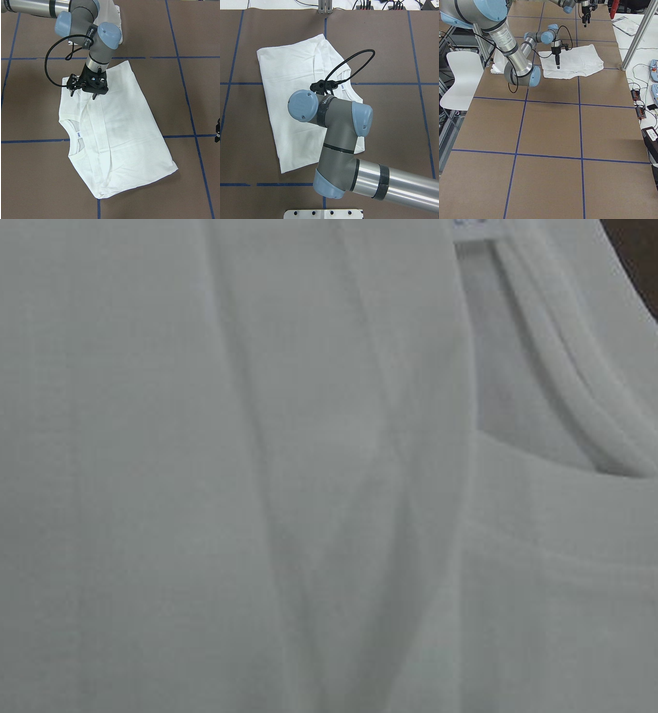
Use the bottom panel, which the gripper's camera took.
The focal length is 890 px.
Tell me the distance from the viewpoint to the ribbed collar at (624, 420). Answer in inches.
8.2 inches
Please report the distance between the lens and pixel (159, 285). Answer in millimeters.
179 millimeters
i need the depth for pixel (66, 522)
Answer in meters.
0.167 meters
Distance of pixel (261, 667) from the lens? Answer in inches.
6.8 inches
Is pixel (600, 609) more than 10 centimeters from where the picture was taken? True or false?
true
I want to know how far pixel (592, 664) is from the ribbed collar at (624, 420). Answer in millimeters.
57 millimeters
